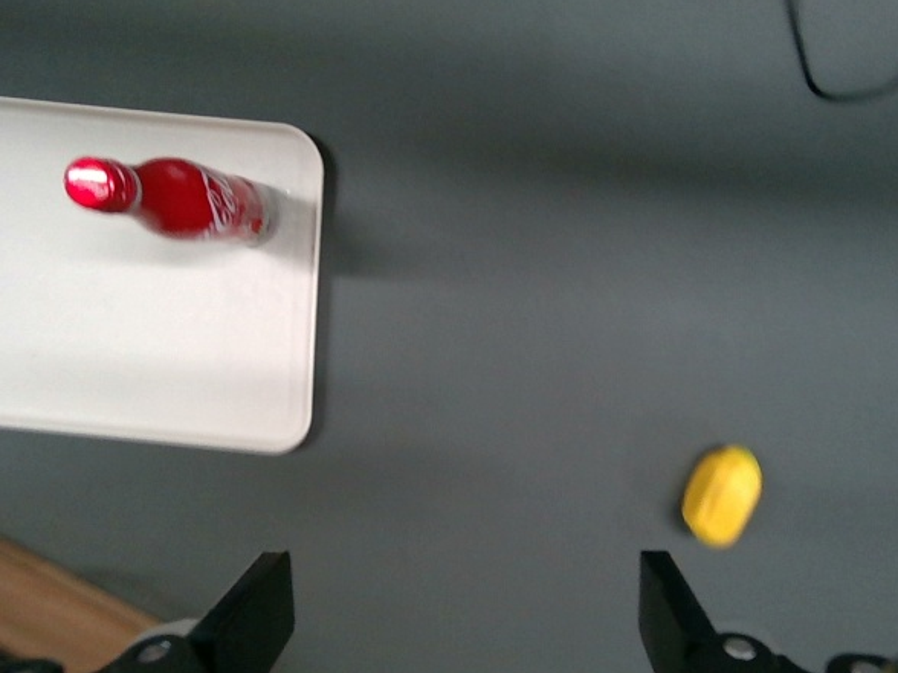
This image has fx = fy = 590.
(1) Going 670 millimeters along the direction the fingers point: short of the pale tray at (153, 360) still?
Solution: no
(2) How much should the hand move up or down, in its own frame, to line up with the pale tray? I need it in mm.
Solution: up 10 millimeters
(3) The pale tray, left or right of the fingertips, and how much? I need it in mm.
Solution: left 280 millimeters
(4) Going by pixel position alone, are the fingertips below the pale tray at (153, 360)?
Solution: yes
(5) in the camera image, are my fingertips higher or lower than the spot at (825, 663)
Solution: higher
